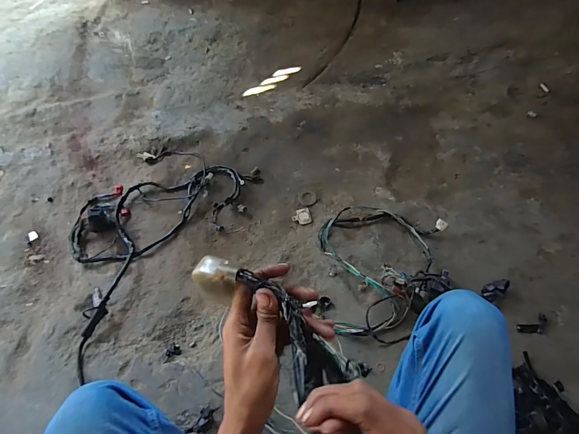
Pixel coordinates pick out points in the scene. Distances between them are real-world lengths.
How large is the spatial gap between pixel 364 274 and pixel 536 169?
2.103 ft

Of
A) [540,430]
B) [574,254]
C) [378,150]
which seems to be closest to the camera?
[540,430]

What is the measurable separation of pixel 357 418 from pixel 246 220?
790mm

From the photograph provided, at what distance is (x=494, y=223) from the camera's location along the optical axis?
908mm

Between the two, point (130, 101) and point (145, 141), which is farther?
point (130, 101)

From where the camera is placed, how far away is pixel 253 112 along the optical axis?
3.952ft

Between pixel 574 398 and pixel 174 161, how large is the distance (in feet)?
4.019

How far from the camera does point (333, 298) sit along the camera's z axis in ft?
2.764

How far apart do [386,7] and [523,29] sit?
0.538 m

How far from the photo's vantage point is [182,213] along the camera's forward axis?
1.020 m

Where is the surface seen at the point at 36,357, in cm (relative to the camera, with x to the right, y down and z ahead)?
(-61.0, 34.0, 84.1)

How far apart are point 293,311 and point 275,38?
133.8 centimetres

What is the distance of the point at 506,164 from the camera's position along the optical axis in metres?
1.000

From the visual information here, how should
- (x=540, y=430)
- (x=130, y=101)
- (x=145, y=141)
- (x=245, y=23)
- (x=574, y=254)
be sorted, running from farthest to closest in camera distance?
(x=245, y=23) → (x=130, y=101) → (x=145, y=141) → (x=574, y=254) → (x=540, y=430)

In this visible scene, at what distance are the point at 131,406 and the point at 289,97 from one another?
1.041m

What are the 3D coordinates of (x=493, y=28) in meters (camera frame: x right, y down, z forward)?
(0.802, -0.740, 1.292)

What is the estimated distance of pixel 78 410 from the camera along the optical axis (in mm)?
432

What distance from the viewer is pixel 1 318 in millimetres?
904

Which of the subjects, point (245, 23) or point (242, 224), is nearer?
point (242, 224)

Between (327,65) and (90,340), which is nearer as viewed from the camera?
(90,340)

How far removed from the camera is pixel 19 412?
79.0 centimetres

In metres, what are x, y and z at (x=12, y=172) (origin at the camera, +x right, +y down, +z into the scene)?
(-0.923, -0.148, 1.167)

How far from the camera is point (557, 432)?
0.646 meters
